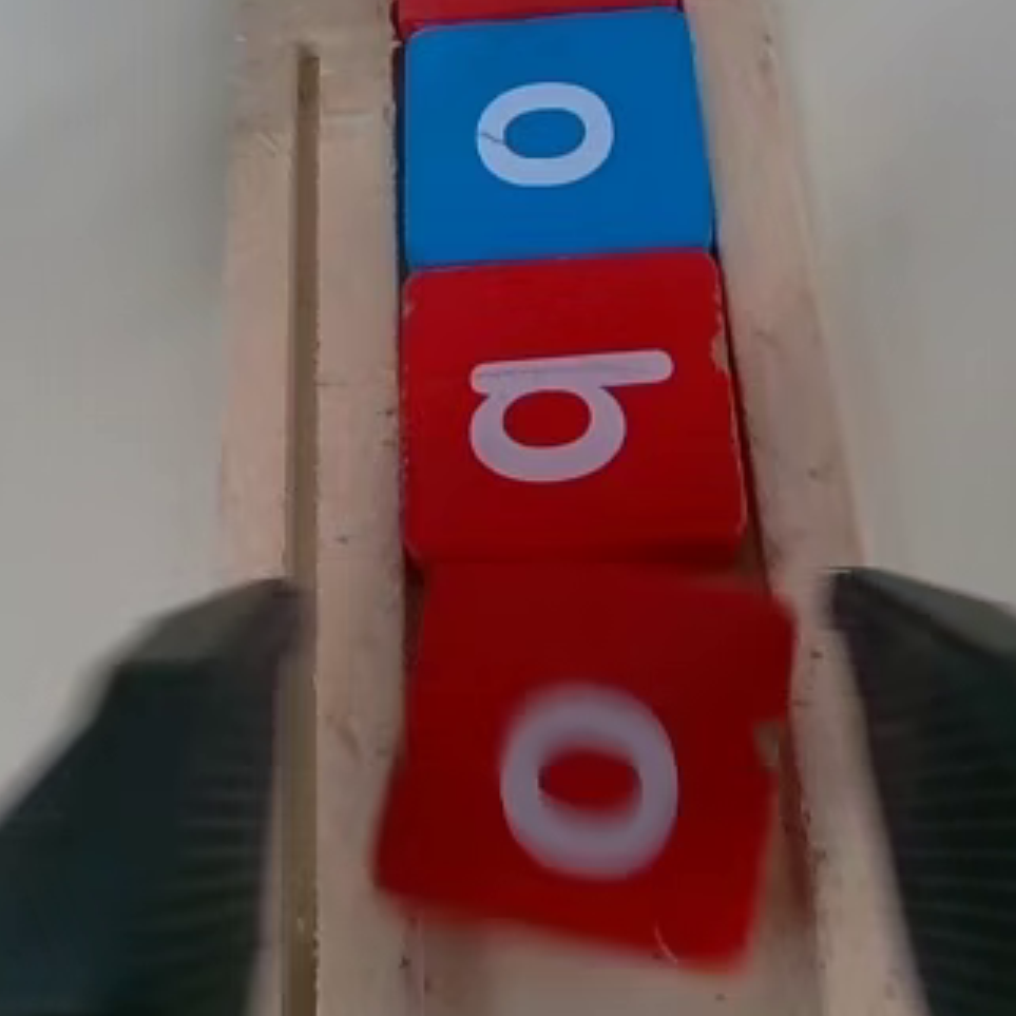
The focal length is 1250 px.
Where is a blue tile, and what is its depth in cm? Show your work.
Position in the image: (549, 131)
Opposite edges: (402, 149), (701, 125)
Size in the image = sqrt((701 - 402)^2 + (149 - 125)^2) = 300 px
Actual size ≈ 3.1 cm
Depth = focal length * actual size / size in the image = 1250 * 3.1 / 300 = 12.9 cm
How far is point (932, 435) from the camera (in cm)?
13.1
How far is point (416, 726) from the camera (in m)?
0.113
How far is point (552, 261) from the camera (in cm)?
12.1
